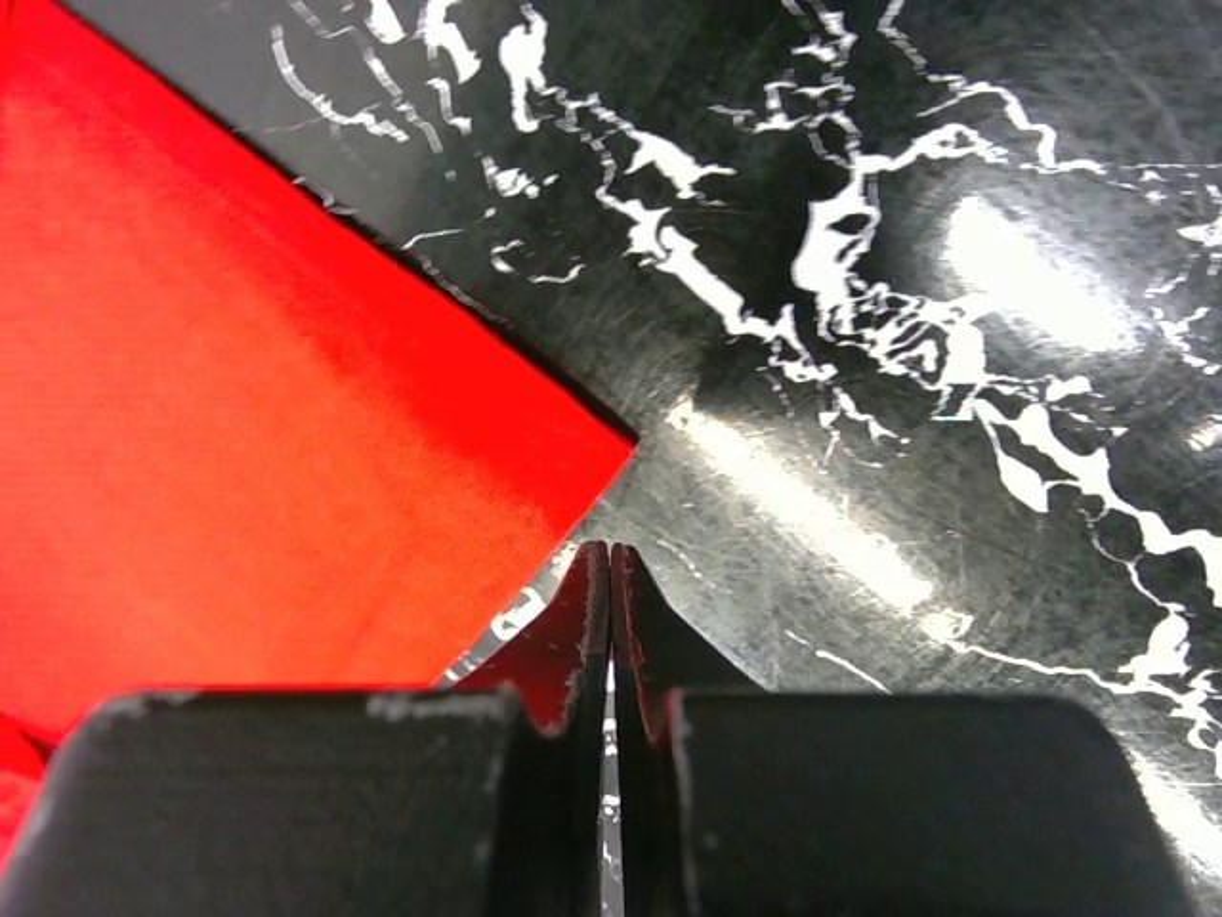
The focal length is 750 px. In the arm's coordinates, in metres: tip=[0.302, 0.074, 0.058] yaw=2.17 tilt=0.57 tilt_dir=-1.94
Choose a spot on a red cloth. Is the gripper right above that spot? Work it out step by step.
Red cloth: pixel (281, 472)
Spot straight below the gripper: (677, 470)
Offset right in the picture: about -0.127 m
Offset up in the picture: about -0.015 m
Picture right, in the arm's axes = (cos(yaw), sin(yaw)) = (cos(2.17), sin(2.17)) = (-0.564, 0.826)
Picture up, in the arm's axes = (-sin(yaw), cos(yaw)) = (-0.826, -0.564)
Move = offset right * picture right + offset up * picture up = -0.127 * (-0.564, 0.826) + (-0.015) * (-0.826, -0.564) = (0.084, -0.096) m
New position = tip + move = (0.302, 0.074) + (0.084, -0.096) = (0.386, -0.022) m
Length of the move = sqrt(0.084^2 + (-0.096)^2) = 0.128 m
Lined up (within 0.02 m)? 0.128 >= 0.02, so no
